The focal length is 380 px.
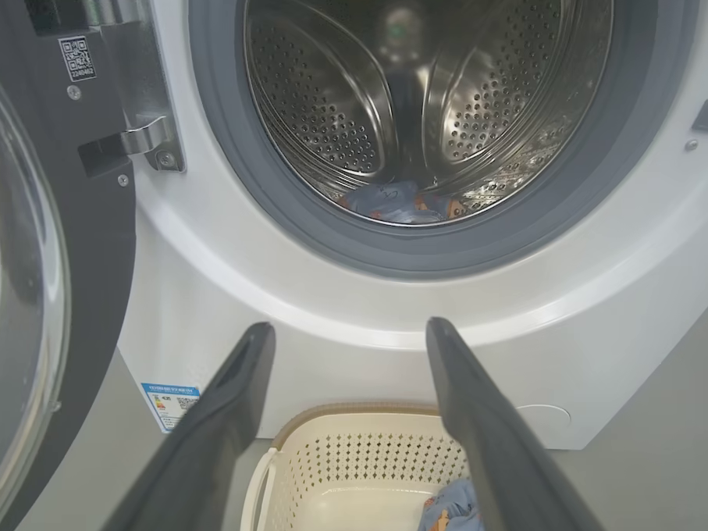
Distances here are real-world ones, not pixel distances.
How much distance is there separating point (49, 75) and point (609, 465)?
70.6 centimetres

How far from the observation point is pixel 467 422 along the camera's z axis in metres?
0.081

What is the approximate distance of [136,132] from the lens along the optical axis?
23.6 centimetres

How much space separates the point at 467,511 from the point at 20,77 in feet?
1.649

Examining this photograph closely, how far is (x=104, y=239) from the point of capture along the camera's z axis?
9.22 inches

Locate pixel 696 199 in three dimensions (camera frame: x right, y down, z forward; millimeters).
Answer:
(270, -52, 292)

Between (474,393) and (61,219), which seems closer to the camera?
(474,393)

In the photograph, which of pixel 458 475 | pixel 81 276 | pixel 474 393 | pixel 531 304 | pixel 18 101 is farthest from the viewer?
pixel 458 475

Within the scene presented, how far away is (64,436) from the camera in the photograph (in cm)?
24.4

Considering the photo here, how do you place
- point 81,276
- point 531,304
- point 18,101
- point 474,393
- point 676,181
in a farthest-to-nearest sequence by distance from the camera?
point 531,304 > point 676,181 > point 81,276 > point 18,101 > point 474,393

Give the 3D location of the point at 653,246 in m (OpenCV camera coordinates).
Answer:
(0.252, -0.016, 0.316)

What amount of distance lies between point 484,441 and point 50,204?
0.721ft

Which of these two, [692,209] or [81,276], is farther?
[692,209]

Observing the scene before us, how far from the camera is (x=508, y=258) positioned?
1.122 ft

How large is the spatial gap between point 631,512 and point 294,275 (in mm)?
520

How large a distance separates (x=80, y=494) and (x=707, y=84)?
72.3cm

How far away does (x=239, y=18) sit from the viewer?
23.0 cm

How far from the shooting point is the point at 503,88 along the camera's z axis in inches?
20.33

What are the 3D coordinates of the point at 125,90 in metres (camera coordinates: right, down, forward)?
(-0.134, -0.102, 0.225)

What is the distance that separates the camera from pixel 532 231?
12.67 inches

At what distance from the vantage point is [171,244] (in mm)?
315

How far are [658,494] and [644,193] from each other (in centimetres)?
44.3
